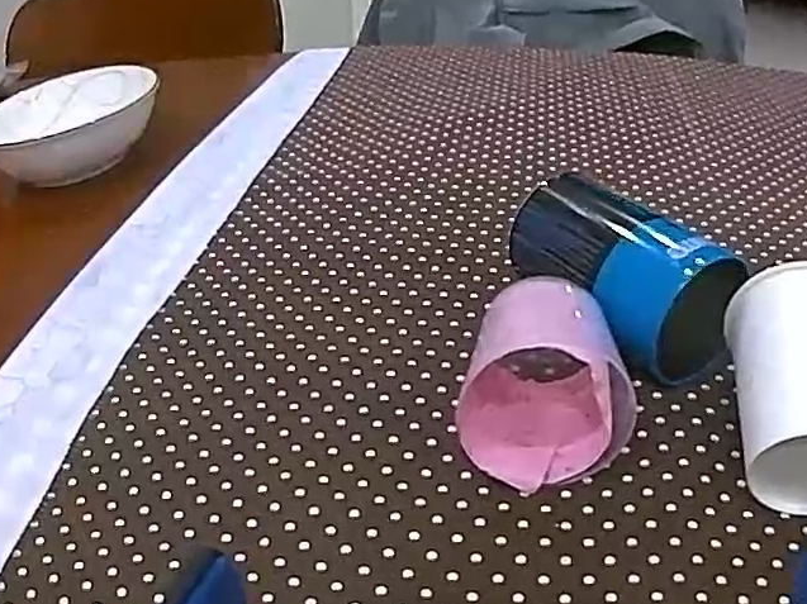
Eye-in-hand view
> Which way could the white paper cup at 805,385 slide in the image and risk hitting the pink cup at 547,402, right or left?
Left
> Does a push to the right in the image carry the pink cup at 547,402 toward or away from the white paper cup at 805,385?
Toward
